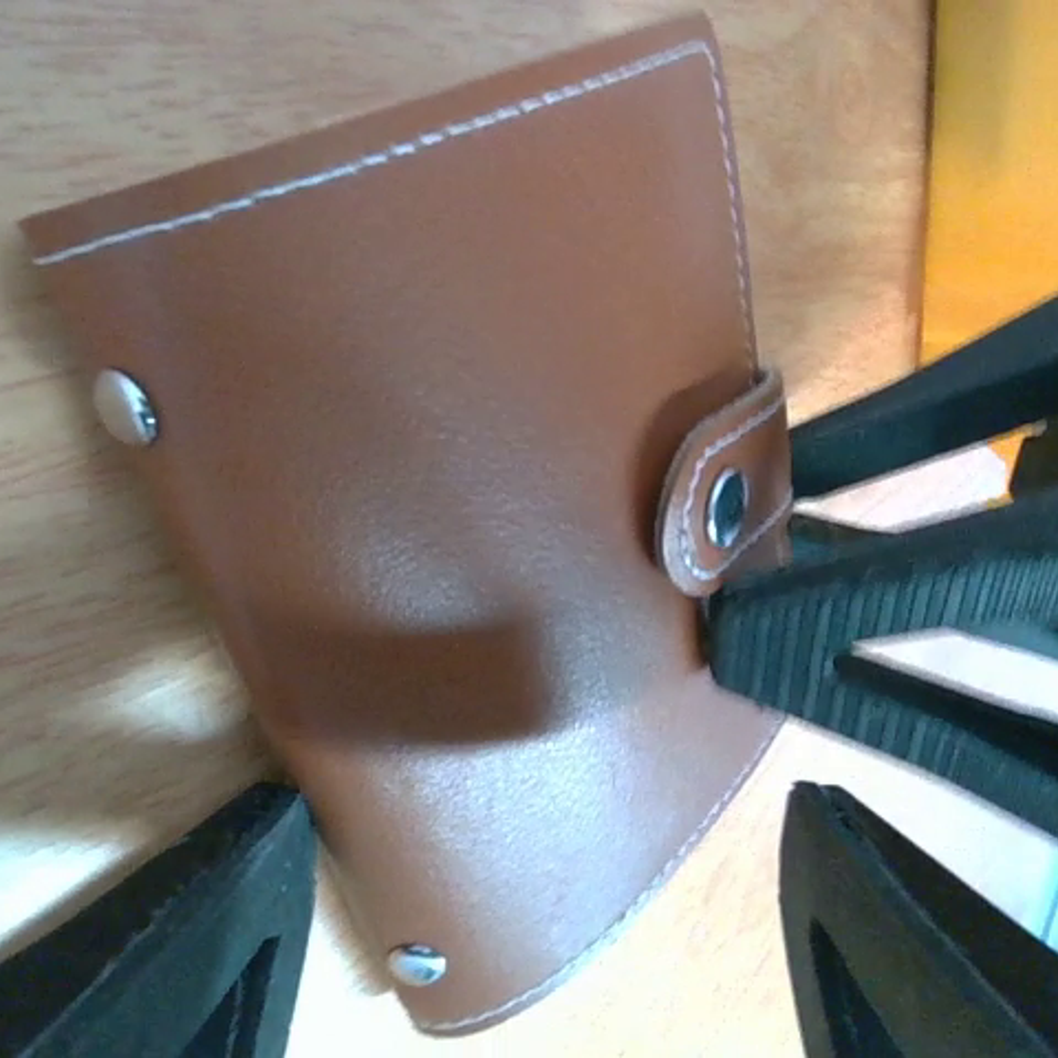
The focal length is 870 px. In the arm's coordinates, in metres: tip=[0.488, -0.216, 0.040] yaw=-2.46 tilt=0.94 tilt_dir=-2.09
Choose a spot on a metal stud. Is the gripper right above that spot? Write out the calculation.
Metal stud: at (122, 406)
Where the gripper would land: (507, 813)
Gap right in the picture ≈ -0.037 m
Gap up in the picture ≈ 0.047 m
Picture right, in the arm's axes = (cos(yaw), sin(yaw)) = (cos(-2.46), sin(-2.46)) = (-0.777, -0.630)
Picture up, in the arm's axes = (-sin(yaw), cos(yaw)) = (0.630, -0.777)
Move = gap right × picture right + gap up × picture up = -0.037 × (-0.777, -0.630) + 0.047 × (0.630, -0.777) = (0.058, -0.013) m
Target = tip + move = (0.488, -0.216) + (0.058, -0.013) = (0.546, -0.229) m
Distance to move = √(0.058² + (-0.013)²) = 0.059 m
Lined up (within 0.02 m)? 0.059 ≥ 0.02, so no
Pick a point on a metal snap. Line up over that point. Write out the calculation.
Metal snap: at (726, 516)
Where the gripper would land: (507, 813)
Gap right in the picture ≈ 0.026 m
Gap up in the picture ≈ 0.033 m
Picture right, in the arm's axes = (cos(yaw), sin(yaw)) = (cos(-2.46), sin(-2.46)) = (-0.777, -0.630)
Picture up, in the arm's axes = (-sin(yaw), cos(yaw)) = (0.630, -0.777)
Move = gap right × picture right + gap up × picture up = 0.026 × (-0.777, -0.630) + 0.033 × (0.630, -0.777) = (0.001, -0.042) m
Target = tip + move = (0.488, -0.216) + (0.001, -0.042) = (0.489, -0.258) m
Distance to move = √(0.001² + (-0.042)²) = 0.042 m
Lined up already (within 0.02 m)? 0.042 ≥ 0.02, so no
